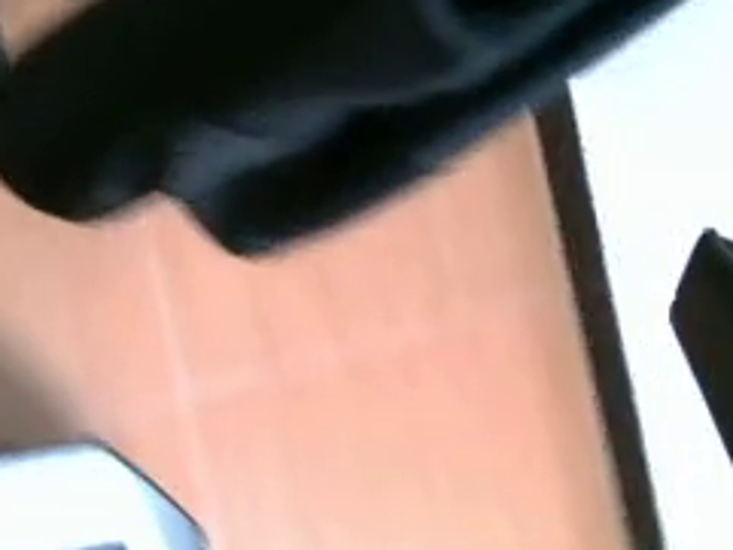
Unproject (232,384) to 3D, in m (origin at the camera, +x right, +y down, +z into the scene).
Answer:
(-0.200, 0.160, 1.453)

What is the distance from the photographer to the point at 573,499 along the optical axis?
1851mm

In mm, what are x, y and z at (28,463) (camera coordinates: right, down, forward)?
(-353, 196, 1005)

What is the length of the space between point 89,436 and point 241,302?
30.8cm

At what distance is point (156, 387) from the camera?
1.38m

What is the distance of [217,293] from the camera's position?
146.0cm

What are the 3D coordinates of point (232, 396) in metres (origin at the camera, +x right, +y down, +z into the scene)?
(-0.200, 0.177, 1.450)

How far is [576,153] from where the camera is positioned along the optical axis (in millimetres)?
1836

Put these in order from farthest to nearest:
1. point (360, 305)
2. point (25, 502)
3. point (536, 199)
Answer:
point (536, 199)
point (360, 305)
point (25, 502)

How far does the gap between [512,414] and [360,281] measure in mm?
387

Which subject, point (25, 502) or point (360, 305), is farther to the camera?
point (360, 305)

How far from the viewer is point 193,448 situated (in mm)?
1400

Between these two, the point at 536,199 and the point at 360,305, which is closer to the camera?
the point at 360,305

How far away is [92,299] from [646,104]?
3.156 feet

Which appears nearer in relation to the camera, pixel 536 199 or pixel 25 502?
pixel 25 502

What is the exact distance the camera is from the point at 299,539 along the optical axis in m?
1.49

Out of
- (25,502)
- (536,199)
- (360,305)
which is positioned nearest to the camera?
(25,502)

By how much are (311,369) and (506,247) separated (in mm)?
485

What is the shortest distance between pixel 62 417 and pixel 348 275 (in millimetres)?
527

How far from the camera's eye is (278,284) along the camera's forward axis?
5.007 feet

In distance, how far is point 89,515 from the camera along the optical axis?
1035mm

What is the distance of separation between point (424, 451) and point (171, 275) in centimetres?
52.9

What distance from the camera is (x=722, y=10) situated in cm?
159.6
